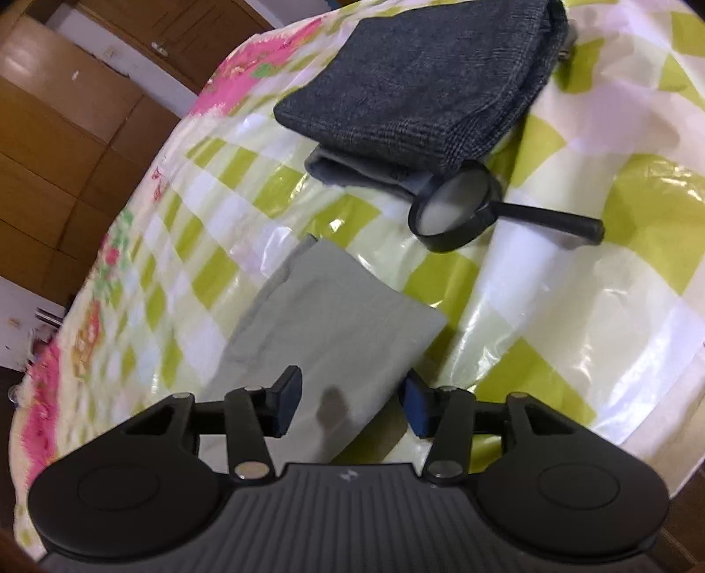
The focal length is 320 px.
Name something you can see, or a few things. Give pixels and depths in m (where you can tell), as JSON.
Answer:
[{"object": "black magnifying glass", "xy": [458, 210]}, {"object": "folded dark grey garment", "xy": [423, 84], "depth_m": 0.197}, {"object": "pants", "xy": [335, 318], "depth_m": 0.180}]

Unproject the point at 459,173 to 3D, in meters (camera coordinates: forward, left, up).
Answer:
(0.191, -0.071, 0.078)

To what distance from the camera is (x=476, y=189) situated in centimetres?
17.8

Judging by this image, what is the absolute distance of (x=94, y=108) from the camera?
1.425 metres

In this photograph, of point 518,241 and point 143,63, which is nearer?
point 518,241

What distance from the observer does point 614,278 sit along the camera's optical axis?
3.74 inches

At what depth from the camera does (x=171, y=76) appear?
6.449 feet

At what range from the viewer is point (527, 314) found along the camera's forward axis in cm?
13.2

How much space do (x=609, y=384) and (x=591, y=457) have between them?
1.97 inches

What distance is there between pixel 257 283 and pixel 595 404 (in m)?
0.268

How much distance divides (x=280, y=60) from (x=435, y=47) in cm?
51.5

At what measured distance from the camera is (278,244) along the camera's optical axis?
292 mm

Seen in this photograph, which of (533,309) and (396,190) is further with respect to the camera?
(396,190)

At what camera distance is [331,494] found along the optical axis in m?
0.051

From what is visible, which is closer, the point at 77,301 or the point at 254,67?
the point at 254,67

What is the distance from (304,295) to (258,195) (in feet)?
0.625

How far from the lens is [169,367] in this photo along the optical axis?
33.1cm

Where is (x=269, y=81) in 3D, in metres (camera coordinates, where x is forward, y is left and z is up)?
(0.502, 0.145, 0.396)
